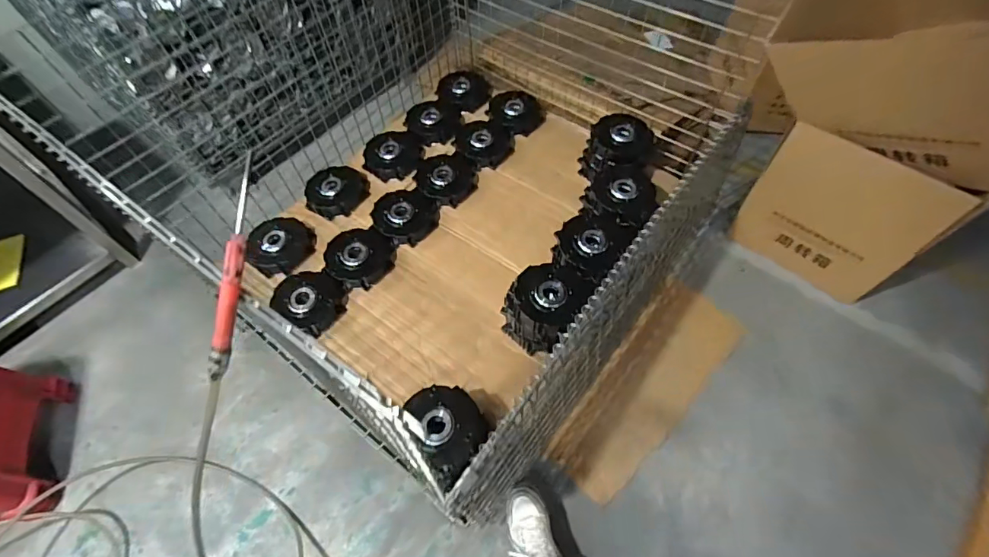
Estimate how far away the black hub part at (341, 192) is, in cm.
147.1
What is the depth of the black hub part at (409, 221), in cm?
140.5
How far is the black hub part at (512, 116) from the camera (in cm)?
161.0
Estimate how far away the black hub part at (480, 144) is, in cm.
153.5
